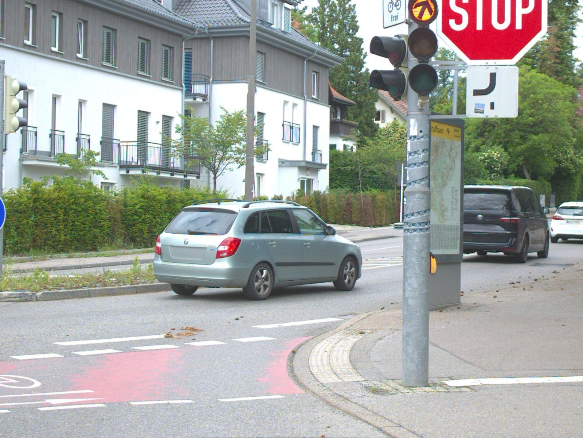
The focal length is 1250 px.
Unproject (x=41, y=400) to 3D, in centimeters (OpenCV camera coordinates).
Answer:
(-189, 136, 941)

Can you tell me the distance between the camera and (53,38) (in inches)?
1767

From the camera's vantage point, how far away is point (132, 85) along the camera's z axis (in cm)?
5010

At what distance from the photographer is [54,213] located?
34.1m

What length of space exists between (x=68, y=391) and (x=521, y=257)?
2206 cm

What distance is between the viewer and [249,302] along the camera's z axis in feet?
60.3

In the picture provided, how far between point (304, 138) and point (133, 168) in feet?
59.4

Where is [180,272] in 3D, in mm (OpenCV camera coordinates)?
(-1613, 776, 18121)

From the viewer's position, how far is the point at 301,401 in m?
9.71

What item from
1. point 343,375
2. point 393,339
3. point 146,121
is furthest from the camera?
point 146,121

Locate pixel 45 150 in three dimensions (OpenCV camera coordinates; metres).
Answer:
(-8.77, -2.42, 44.41)

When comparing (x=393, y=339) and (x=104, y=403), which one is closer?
(x=104, y=403)

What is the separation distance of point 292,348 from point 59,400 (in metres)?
4.17

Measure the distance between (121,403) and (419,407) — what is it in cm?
223

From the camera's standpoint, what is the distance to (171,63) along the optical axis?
53612mm

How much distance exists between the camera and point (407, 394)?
10073 millimetres

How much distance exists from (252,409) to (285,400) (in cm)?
54

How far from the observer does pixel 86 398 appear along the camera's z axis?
960 centimetres

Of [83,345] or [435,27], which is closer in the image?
[435,27]

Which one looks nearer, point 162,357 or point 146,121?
point 162,357

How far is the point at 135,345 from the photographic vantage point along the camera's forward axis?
13.0m

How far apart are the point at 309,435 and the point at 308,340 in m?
5.68

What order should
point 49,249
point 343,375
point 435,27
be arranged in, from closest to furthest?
1. point 435,27
2. point 343,375
3. point 49,249
